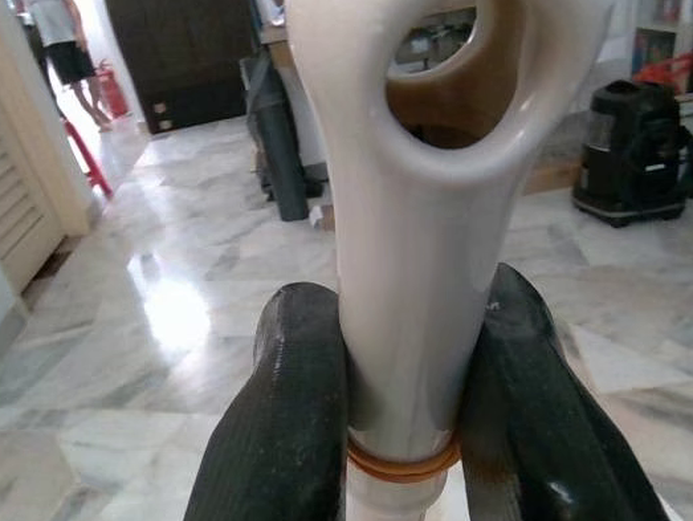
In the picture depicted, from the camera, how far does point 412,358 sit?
2.93 inches

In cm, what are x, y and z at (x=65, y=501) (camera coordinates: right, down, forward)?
(-59.4, 51.1, 114.2)

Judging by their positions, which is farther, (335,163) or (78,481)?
(78,481)

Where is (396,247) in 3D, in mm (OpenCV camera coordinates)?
(6, -2, 64)

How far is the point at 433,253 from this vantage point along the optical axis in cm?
6.4

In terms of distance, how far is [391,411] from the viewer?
0.08 meters

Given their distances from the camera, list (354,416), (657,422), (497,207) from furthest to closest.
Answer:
(657,422), (354,416), (497,207)

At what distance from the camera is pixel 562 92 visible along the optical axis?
0.06m

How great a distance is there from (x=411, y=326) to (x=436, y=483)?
0.155 ft

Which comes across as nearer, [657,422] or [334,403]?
[334,403]

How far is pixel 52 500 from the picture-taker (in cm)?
115.2

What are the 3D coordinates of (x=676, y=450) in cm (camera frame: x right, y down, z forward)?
(62.8, 36.1, 100.0)

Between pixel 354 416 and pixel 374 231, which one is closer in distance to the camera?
pixel 374 231

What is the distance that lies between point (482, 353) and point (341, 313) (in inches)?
0.85

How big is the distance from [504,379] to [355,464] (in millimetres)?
38

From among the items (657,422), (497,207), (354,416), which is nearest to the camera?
(497,207)

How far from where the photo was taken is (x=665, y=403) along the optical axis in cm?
109.7

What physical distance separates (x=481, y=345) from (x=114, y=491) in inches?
50.16

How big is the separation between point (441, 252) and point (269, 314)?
0.04 metres

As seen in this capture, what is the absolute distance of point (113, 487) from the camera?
3.792 ft

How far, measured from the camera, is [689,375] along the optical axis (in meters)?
1.15

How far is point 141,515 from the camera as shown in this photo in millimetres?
1080
